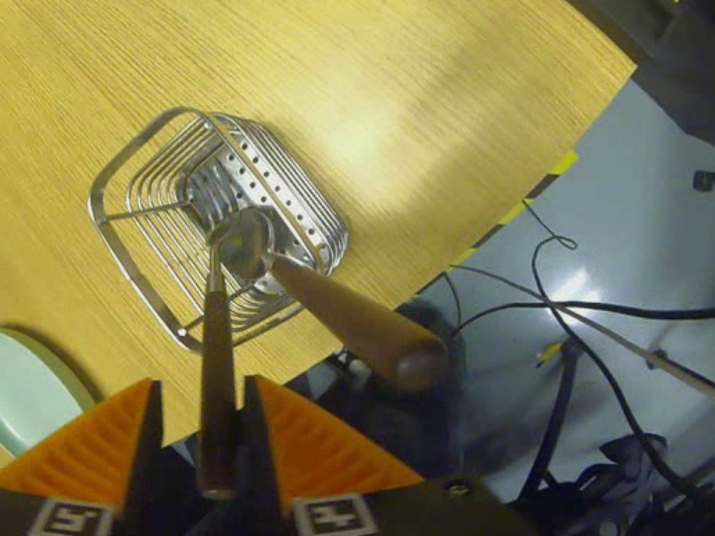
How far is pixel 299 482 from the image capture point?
9.3 centimetres

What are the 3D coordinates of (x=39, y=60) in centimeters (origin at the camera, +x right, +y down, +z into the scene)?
(-24.9, -19.5, 26.6)

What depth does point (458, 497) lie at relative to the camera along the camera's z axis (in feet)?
0.28

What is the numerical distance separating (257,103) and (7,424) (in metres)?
0.46

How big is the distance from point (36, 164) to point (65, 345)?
183 mm

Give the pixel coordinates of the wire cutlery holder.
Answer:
[285,185]

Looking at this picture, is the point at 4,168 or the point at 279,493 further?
the point at 4,168

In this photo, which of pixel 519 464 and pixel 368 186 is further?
pixel 519 464

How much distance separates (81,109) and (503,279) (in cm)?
96.2

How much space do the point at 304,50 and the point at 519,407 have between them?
1149mm

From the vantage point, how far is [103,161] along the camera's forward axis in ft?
0.92

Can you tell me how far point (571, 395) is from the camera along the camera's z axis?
95.4 cm

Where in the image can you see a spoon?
(218, 343)

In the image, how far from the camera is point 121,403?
11.7 cm

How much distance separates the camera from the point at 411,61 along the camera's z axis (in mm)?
234

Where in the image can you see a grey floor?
[628, 232]

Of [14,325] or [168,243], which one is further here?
[14,325]

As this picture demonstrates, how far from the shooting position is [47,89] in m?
0.27

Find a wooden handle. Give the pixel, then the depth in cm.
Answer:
(357, 322), 10.5 cm

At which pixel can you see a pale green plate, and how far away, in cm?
(17,385), 35.2 cm

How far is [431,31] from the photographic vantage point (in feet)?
0.74

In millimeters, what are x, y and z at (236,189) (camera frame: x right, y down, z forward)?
(-71, -54, 260)
